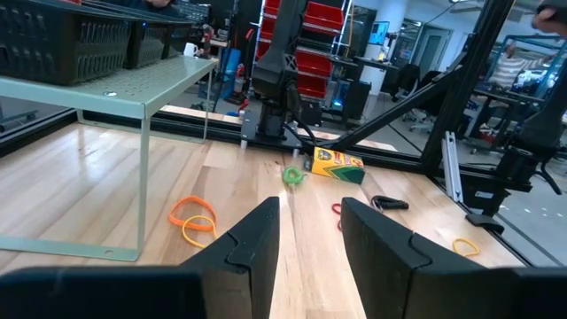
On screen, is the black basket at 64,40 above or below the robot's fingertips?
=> Above.
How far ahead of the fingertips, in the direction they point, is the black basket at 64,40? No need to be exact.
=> 4 inches.
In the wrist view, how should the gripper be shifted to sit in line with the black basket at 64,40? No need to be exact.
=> Left 6 inches and up 3 inches.
